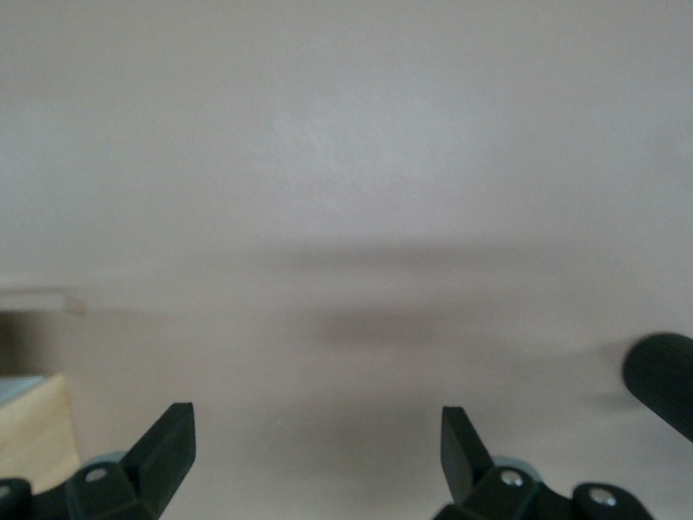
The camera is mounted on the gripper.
Depth estimate for the spot at pixel <636, 88>, please. Give it in m. Answer: 0.455 metres
Range to the spot at pixel <356, 356> (m)? Answer: 0.526 metres
distance camera the spot at pixel <572, 325>
Give it in m. Answer: 0.505 metres
Checking: how far is the spot at pixel <131, 263> from my camera right now (m)? Answer: 0.522 metres
